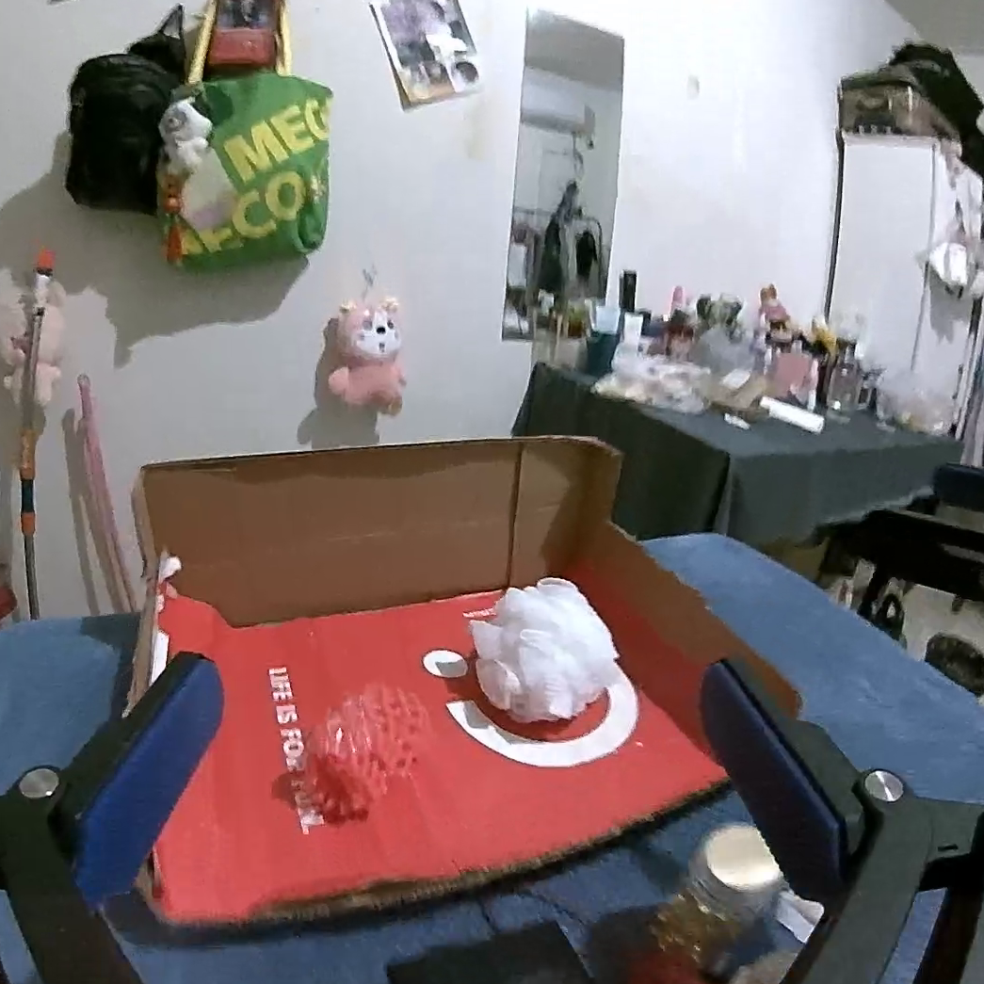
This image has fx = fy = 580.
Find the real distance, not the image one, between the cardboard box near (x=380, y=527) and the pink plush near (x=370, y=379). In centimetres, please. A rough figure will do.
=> approximately 84 cm
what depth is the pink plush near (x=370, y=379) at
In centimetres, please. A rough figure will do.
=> approximately 122 cm
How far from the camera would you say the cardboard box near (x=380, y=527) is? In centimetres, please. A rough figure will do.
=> approximately 43 cm
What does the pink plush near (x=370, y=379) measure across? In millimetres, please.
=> approximately 131 mm
